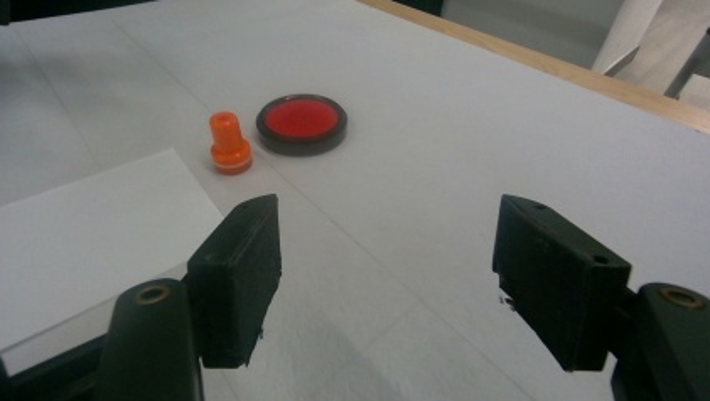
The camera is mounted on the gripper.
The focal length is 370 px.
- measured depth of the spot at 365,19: 47.4 centimetres
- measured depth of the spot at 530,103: 32.7 centimetres
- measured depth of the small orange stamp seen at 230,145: 23.6 centimetres
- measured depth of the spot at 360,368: 15.9 centimetres
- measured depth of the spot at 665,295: 6.3 centimetres
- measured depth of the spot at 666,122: 31.0 centimetres
